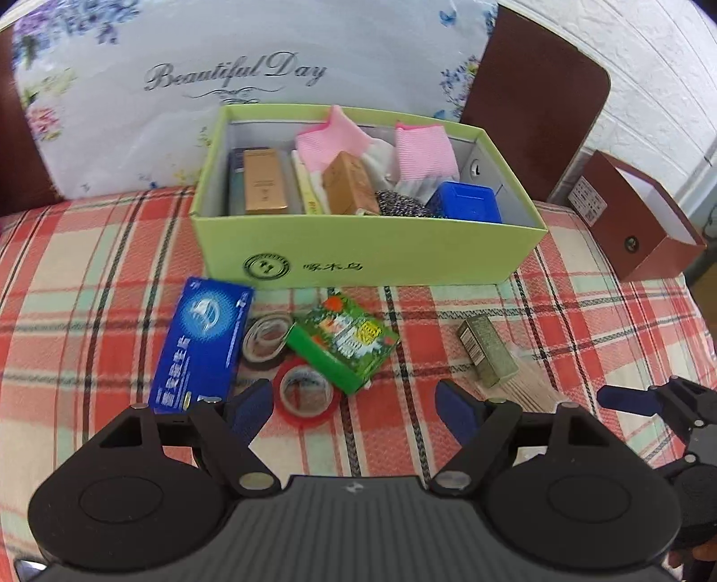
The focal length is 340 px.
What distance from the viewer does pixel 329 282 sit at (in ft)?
0.903

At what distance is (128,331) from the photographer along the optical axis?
0.736 feet

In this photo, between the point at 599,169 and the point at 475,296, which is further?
the point at 599,169

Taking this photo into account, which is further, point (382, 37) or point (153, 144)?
point (153, 144)

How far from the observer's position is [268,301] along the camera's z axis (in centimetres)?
26.4

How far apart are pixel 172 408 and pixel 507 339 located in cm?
28.9

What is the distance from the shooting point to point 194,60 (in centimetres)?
21.5

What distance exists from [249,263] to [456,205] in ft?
0.556

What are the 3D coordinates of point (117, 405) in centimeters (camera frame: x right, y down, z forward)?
(-17.7, 7.7, 19.5)

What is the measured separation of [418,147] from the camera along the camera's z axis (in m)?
0.277

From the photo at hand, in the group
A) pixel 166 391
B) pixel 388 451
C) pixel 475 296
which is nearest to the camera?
pixel 166 391

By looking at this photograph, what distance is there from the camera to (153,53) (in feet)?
0.633

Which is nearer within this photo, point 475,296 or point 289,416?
point 289,416

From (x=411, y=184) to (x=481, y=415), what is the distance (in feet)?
0.775

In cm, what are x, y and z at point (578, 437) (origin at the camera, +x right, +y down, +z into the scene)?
(6.5, 3.9, 7.5)

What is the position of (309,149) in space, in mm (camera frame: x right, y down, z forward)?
(-43, -150, 300)

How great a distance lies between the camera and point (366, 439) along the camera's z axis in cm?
22.3

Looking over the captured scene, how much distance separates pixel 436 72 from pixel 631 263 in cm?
36.6

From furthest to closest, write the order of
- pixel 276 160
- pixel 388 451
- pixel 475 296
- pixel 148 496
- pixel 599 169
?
1. pixel 599 169
2. pixel 475 296
3. pixel 276 160
4. pixel 388 451
5. pixel 148 496

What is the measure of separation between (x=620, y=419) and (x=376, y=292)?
0.314 m

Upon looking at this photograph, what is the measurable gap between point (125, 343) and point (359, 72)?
31.6 cm

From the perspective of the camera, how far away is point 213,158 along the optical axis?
0.737 feet

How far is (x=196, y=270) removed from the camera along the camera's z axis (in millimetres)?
265
